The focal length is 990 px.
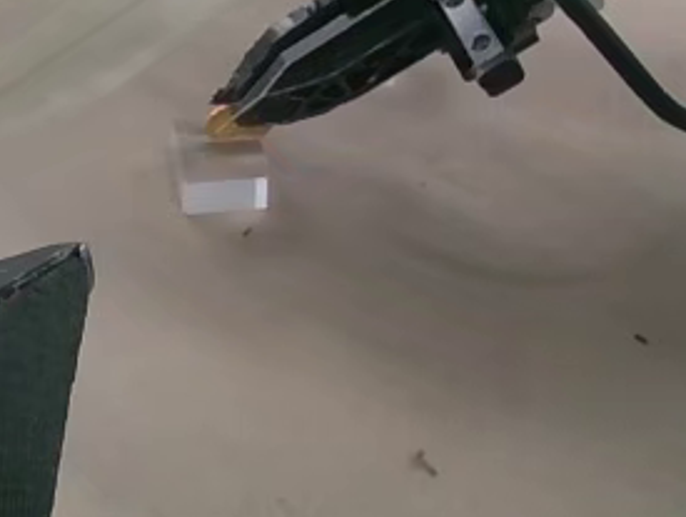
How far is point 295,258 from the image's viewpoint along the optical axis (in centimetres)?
29.5

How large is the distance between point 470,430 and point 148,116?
0.560ft

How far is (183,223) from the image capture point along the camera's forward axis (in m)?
0.304

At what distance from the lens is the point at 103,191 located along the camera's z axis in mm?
314

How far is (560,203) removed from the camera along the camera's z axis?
321 millimetres

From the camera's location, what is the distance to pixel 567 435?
0.248m

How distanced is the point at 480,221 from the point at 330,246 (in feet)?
0.162

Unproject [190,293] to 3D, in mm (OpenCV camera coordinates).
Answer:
(-42, 10, 280)

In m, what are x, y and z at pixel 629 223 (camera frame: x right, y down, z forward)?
(0.093, -0.011, 0.317)

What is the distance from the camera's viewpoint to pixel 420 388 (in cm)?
25.7

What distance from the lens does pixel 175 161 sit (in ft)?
1.039

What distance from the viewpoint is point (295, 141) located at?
0.340 meters

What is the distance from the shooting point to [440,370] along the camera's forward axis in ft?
0.861

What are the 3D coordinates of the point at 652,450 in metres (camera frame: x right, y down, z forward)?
(0.077, 0.048, 0.246)

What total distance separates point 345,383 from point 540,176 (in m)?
0.117

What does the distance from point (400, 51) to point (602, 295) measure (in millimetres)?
93
